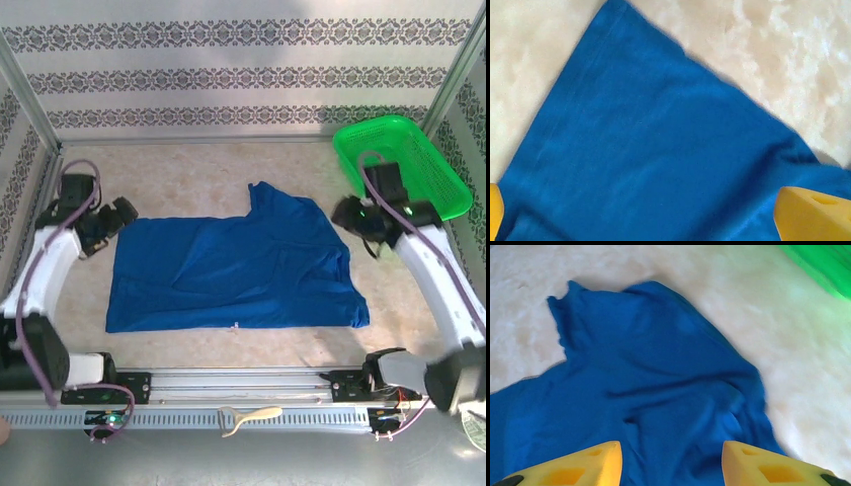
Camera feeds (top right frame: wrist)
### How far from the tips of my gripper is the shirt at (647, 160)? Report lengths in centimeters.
15.3 centimetres

